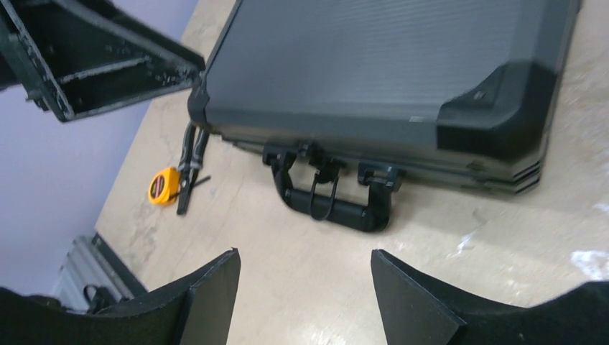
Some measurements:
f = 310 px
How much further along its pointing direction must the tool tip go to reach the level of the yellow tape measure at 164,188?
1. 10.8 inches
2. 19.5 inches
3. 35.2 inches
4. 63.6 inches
1
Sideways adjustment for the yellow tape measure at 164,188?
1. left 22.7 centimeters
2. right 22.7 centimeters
1
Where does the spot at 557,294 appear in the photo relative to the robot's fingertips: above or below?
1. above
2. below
2
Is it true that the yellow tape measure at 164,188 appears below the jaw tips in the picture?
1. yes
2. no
2
